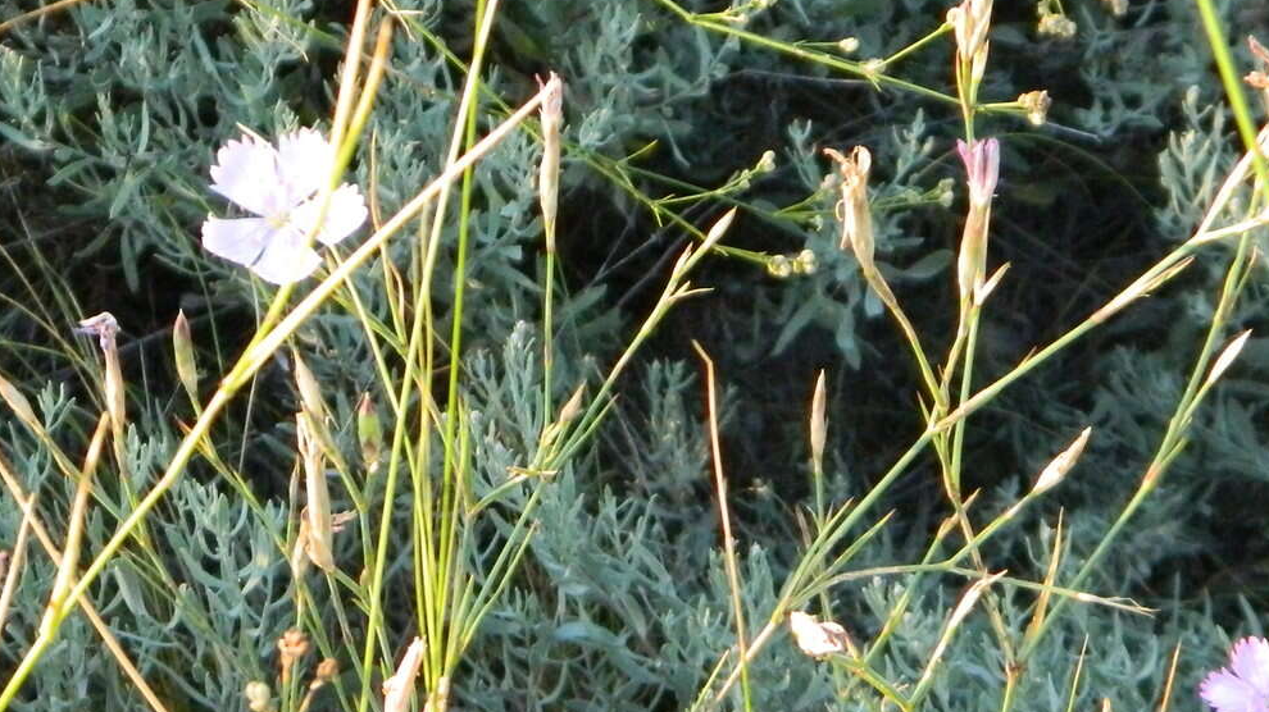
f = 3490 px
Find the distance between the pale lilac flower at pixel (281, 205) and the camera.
about 23 in
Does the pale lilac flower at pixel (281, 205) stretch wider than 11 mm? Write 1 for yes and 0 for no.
1
